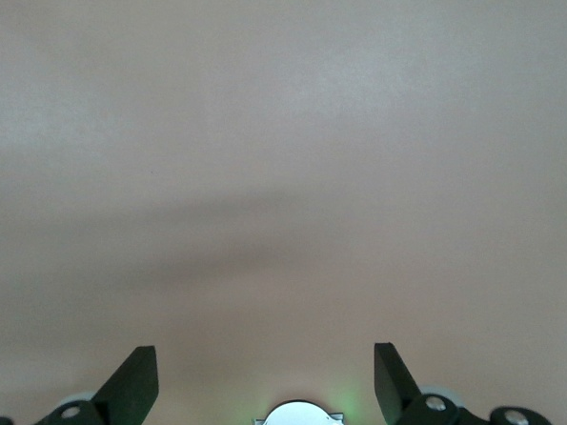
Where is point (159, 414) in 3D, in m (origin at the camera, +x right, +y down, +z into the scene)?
(-0.255, 0.416, 0.757)

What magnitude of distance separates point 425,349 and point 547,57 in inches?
21.59

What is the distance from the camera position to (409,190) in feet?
2.085

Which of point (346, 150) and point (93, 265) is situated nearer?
point (346, 150)

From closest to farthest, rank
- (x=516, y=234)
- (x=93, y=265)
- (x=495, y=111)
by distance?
(x=495, y=111)
(x=516, y=234)
(x=93, y=265)

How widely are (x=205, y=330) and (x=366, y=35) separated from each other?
596 millimetres

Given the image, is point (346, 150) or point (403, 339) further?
point (403, 339)

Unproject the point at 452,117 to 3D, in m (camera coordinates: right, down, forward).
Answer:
(0.281, -0.158, 0.607)

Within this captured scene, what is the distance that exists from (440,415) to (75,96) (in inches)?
27.78

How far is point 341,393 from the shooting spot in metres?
0.728

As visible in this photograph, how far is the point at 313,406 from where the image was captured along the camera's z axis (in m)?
0.732

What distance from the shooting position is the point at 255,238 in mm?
667

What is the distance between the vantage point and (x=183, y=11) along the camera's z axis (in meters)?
0.590

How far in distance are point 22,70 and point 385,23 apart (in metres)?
0.602

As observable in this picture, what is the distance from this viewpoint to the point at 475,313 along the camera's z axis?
679 millimetres

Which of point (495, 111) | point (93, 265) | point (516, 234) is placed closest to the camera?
point (495, 111)

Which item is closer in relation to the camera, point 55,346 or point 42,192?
point 42,192

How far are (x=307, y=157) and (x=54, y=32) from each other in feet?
1.508

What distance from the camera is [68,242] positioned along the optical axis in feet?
2.246

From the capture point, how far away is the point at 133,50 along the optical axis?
1.990 feet

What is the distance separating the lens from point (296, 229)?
2.164 ft

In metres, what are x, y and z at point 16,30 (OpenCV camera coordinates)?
(-0.434, -0.297, 0.608)

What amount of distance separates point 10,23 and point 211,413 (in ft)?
2.591
